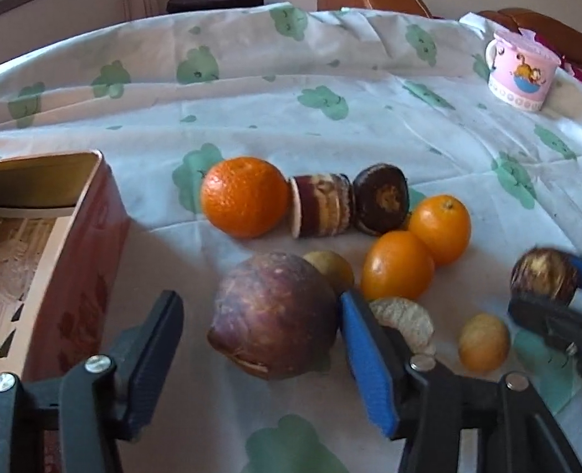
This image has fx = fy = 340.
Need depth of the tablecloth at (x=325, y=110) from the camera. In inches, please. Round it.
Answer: 11in
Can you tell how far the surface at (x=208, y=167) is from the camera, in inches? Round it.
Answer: 9in
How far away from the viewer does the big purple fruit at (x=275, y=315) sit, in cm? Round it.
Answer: 11cm
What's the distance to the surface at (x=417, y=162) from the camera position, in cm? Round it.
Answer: 24cm
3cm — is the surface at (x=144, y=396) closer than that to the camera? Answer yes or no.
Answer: no
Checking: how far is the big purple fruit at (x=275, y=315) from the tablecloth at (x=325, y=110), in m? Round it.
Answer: 0.22m
